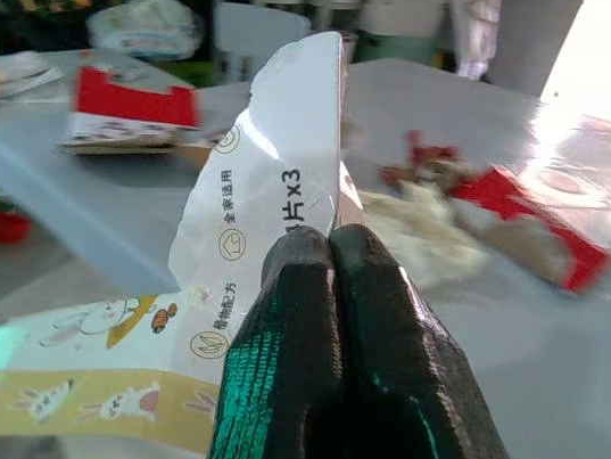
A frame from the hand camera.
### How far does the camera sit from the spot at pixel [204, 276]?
13.5 centimetres

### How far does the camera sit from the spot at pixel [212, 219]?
13.5 centimetres

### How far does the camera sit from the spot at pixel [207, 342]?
12.9 centimetres

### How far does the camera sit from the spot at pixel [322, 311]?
6.6 centimetres

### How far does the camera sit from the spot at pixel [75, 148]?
34.2 centimetres

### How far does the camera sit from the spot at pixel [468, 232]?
36.9 centimetres

